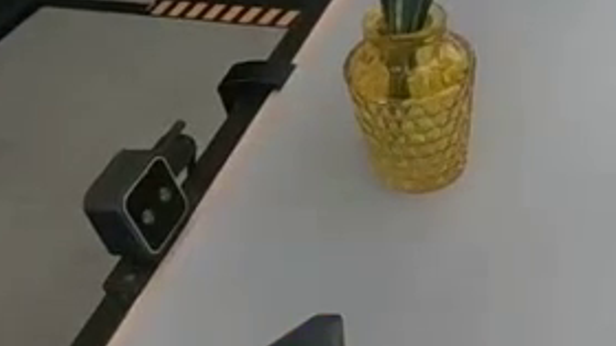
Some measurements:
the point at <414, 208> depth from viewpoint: 0.42 m.
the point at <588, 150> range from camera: 0.42 m.
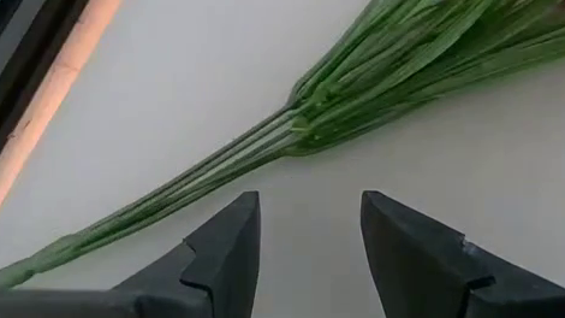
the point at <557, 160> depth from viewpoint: 0.14 m.
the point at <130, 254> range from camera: 0.12 m.
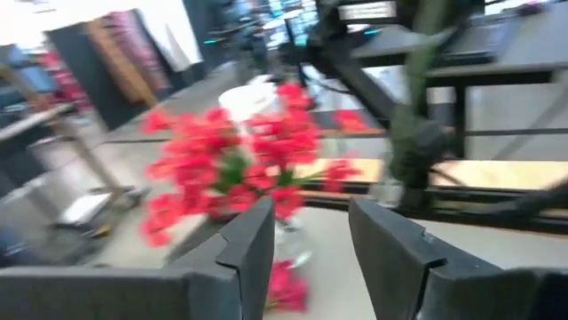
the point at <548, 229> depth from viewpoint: 0.41 m.
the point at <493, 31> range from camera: 0.90 m.
